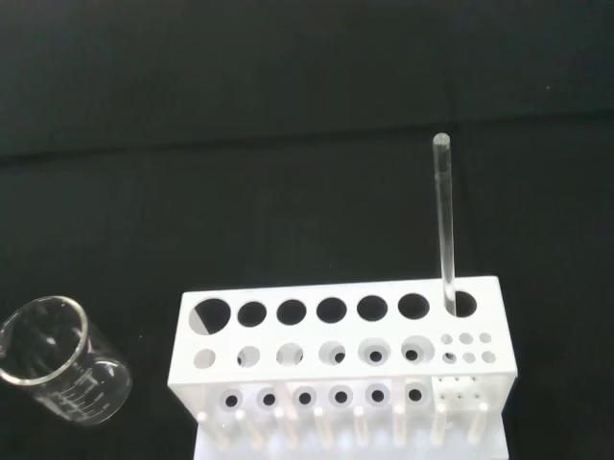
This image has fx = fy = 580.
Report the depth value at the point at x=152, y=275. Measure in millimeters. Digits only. 554
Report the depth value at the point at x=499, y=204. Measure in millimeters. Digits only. 554
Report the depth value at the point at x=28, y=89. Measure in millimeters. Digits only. 747
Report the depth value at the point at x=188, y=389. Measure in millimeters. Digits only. 401
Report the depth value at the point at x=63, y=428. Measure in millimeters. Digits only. 475
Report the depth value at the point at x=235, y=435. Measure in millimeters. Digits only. 434
